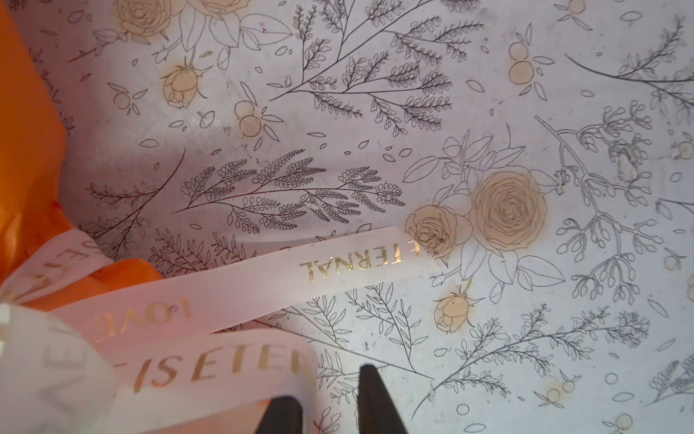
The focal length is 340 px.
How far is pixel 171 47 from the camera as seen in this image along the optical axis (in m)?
0.16

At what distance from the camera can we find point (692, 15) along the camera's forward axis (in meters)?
0.18

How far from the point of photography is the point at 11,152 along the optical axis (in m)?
0.11

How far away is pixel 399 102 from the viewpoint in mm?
170

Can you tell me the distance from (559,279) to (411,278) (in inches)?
3.02

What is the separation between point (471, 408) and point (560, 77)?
0.17 meters

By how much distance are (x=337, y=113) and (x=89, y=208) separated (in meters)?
0.13

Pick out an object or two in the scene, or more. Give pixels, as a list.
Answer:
- cream ribbon (166, 297)

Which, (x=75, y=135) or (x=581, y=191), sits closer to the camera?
(x=75, y=135)

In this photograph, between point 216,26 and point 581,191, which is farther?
point 581,191

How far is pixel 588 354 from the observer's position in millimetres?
188

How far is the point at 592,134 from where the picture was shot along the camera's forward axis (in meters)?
0.18

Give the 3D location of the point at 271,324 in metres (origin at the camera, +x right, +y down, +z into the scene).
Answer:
(-0.039, 0.050, 0.175)

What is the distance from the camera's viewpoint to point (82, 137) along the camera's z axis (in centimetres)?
16.0

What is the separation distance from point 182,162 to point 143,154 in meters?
0.02

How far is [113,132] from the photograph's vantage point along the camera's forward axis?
16.1 cm

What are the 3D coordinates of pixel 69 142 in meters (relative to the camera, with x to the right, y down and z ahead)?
(-0.137, -0.035, 0.160)
